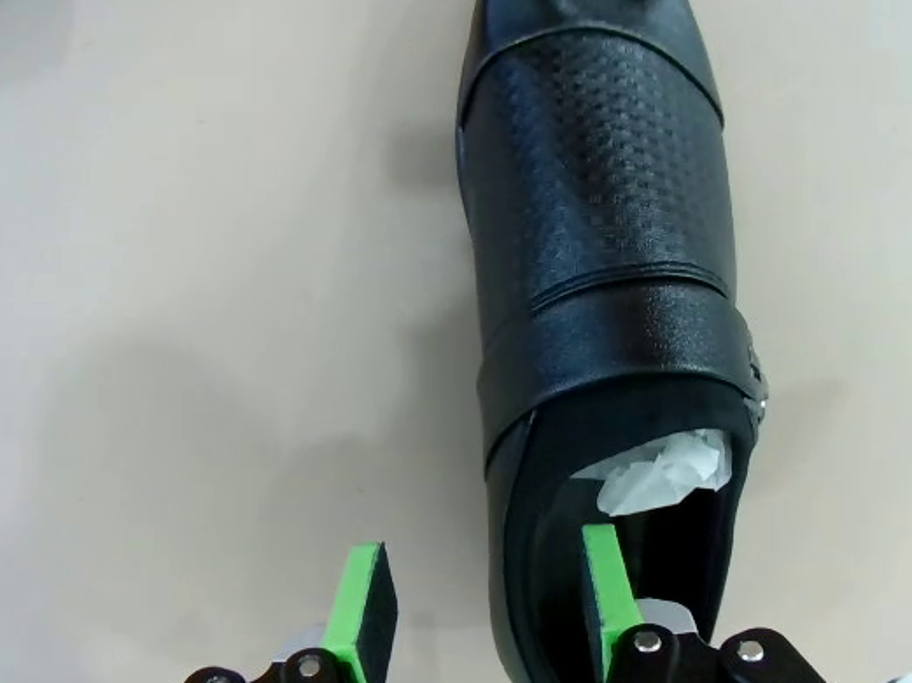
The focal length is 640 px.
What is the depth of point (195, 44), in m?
0.184
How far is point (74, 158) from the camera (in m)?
0.190
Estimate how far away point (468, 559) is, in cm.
24.7
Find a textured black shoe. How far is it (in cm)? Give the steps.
Pixel: (590, 153)
Opposite edges: (483, 356), (748, 336)
Apparent size = √((748 − 483)² + (356 − 336)²) = 266 px
Physical size ≈ 6.7 cm
Depth = focal length × physical size ÷ apparent size = 640 × 6.7 ÷ 266 = 16.1 cm
